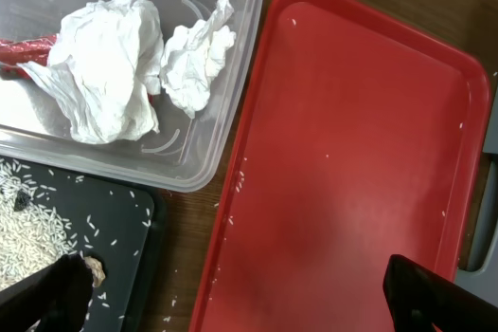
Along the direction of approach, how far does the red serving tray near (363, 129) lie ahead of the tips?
250mm.
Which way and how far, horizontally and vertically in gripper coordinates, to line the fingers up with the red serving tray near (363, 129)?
Right: 138mm / down: 44mm.
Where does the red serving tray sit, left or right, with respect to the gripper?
Right.
